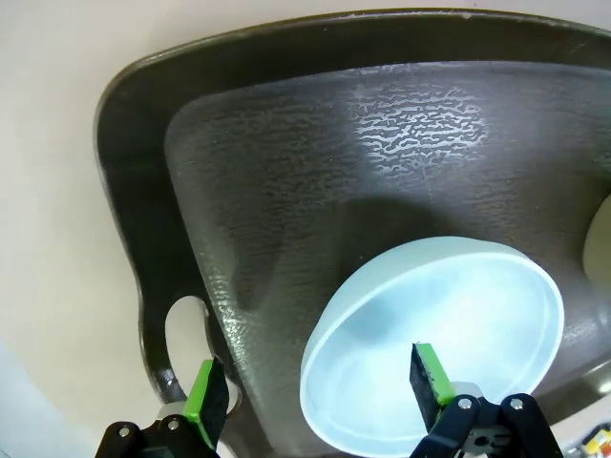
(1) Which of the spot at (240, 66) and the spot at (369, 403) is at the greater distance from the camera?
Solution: The spot at (369, 403)
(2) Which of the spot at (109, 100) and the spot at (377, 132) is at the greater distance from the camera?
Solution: The spot at (377, 132)
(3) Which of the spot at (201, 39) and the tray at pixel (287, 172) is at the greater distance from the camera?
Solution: The tray at pixel (287, 172)
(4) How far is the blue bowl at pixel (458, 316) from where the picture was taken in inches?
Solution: 6.0 in
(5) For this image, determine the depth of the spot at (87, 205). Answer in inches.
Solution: 5.8 in
